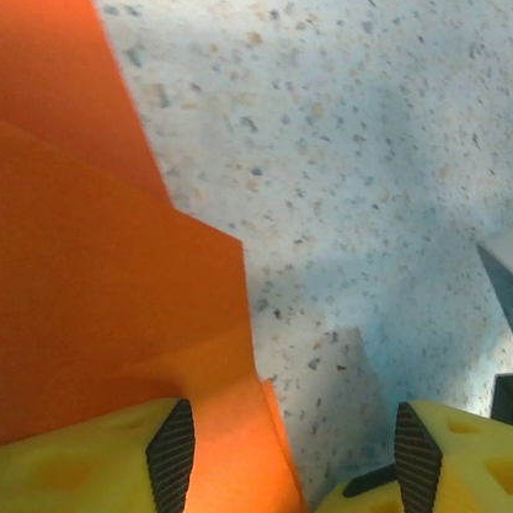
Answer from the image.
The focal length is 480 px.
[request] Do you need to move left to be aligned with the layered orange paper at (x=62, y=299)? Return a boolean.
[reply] true
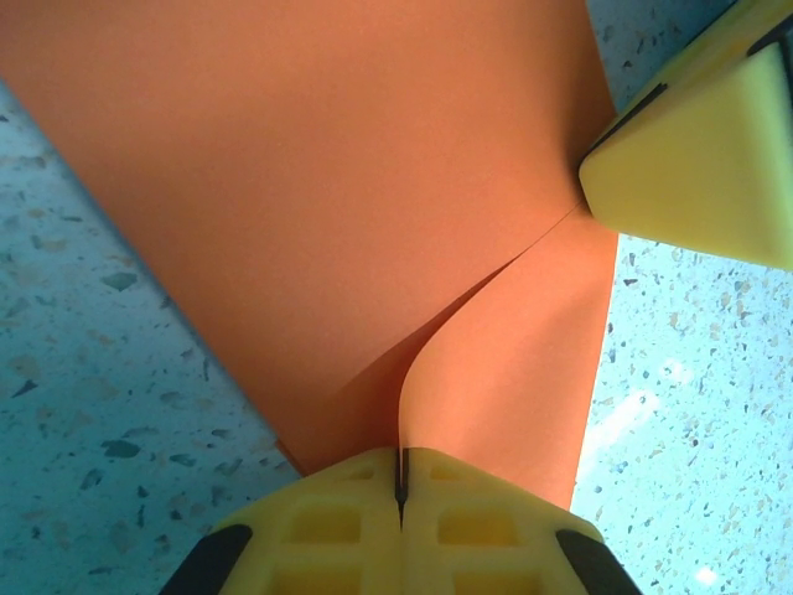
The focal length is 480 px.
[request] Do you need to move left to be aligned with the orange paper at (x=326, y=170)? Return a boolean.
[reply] true
